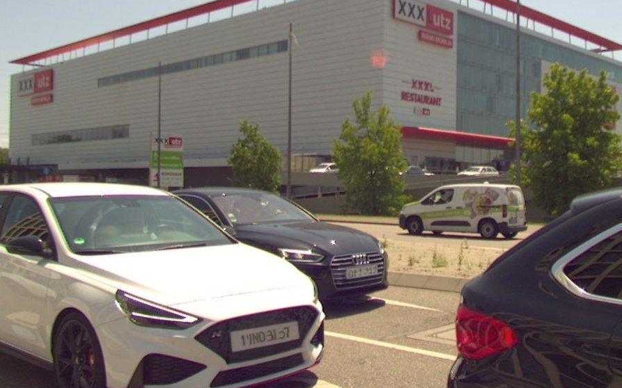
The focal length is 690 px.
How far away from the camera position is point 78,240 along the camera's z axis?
5053mm

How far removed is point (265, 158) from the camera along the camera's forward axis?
2010 inches

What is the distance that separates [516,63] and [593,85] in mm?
5691

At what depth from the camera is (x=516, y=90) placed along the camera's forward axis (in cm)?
2995

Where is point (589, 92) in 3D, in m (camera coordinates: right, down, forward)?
(13.71, -4.85, 33.37)

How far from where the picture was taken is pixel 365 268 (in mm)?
7784

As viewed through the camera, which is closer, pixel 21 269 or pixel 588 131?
pixel 21 269

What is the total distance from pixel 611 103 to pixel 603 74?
5.41 feet

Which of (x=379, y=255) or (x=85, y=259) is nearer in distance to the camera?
(x=85, y=259)

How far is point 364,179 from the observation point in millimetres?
42027

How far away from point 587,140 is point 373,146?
13.3m

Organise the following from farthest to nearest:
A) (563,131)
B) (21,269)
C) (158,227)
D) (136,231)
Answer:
(563,131)
(158,227)
(136,231)
(21,269)

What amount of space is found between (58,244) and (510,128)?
108 feet

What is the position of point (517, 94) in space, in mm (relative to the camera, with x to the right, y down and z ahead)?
(9118, -4266, 30025)

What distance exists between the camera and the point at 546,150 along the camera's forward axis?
3372cm

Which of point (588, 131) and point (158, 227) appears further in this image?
point (588, 131)

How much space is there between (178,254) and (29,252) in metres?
1.02

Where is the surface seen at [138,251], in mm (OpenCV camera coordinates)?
(-1190, 383, 4899)

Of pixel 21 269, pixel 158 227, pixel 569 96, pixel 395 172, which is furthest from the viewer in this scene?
pixel 395 172

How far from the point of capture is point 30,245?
5.06 metres

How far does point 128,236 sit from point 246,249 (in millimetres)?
1400

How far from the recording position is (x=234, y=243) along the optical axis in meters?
5.80

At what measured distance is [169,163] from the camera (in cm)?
5704
